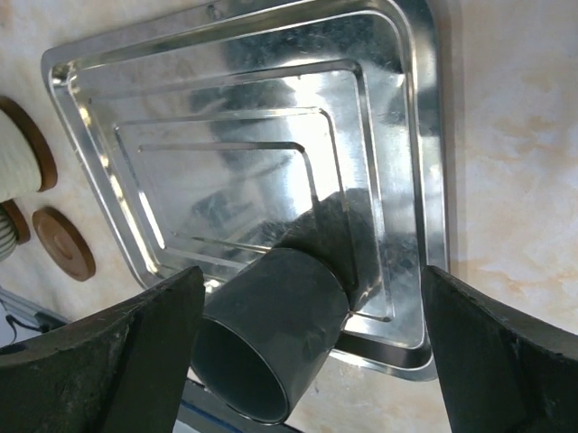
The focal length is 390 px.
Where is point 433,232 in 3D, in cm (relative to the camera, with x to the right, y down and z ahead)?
(8.0, 0.9, 20.9)

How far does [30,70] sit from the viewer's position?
39.1 cm

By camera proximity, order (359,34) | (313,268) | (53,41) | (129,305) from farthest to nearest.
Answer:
(53,41), (313,268), (359,34), (129,305)

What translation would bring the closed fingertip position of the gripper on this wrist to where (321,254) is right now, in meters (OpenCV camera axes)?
(0.015, 0.006, 0.131)

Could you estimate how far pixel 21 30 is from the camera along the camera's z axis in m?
0.37

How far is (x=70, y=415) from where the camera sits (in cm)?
7.0

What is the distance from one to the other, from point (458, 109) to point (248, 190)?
0.524ft

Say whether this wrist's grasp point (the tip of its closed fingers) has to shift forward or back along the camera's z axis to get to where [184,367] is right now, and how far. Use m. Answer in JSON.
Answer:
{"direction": "back", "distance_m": 0.021}

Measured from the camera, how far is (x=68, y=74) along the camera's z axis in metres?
0.35

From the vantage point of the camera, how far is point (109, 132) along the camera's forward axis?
14.18 inches

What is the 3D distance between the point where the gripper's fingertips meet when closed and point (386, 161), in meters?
0.10

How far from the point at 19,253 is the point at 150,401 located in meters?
0.72

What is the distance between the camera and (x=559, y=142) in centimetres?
16.2

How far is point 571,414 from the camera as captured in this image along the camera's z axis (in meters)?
0.06

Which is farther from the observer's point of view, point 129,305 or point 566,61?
point 566,61

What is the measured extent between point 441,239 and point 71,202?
43.4 centimetres

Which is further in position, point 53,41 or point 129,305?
point 53,41

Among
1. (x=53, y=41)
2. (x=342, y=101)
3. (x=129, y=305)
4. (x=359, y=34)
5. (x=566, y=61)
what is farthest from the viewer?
(x=53, y=41)

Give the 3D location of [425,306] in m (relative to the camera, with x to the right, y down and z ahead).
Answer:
(0.050, 0.033, 0.139)

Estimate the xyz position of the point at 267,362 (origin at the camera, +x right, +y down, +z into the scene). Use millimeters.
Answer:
(-11, 80, 215)

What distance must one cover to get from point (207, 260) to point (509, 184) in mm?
266

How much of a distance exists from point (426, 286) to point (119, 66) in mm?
285

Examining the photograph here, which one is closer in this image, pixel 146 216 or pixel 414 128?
pixel 414 128

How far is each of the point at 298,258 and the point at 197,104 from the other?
0.425 ft

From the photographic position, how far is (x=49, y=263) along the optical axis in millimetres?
631

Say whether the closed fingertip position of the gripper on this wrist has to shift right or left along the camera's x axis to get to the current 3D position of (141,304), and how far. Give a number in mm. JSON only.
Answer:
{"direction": "left", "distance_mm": 47}

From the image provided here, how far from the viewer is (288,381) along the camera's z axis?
0.21 meters
